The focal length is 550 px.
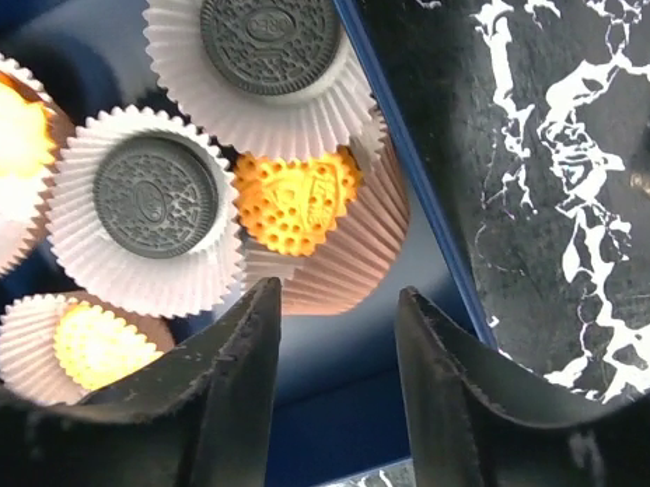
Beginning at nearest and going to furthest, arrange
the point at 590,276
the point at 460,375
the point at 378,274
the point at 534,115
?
the point at 460,375, the point at 378,274, the point at 534,115, the point at 590,276

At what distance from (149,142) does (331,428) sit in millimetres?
130

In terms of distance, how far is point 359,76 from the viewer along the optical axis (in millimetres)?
170

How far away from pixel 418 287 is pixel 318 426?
7.0 cm

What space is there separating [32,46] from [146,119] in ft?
0.18

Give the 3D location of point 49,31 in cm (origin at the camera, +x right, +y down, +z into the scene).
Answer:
(-9.8, -7.5, 19.3)

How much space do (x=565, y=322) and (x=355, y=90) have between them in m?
0.13

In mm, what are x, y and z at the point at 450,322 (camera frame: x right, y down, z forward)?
(26, 16, 114)

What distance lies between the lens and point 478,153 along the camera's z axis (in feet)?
0.66

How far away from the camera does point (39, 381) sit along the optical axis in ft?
0.75

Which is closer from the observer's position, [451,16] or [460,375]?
[460,375]

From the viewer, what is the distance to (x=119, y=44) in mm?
194

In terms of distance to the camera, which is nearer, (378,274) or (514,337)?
(378,274)

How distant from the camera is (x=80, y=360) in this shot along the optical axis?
0.23m

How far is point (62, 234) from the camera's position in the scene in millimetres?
199

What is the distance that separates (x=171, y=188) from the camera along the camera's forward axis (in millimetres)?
203

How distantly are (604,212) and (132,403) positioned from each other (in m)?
0.19

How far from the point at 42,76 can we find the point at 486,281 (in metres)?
0.19

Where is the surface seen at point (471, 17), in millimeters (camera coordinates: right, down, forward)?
(50, -77, 183)

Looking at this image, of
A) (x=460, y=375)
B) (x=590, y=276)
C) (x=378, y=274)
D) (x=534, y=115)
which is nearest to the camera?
(x=460, y=375)

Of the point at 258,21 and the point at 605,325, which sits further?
the point at 605,325

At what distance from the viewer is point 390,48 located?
18.9 centimetres

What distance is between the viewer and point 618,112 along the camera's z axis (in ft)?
0.63
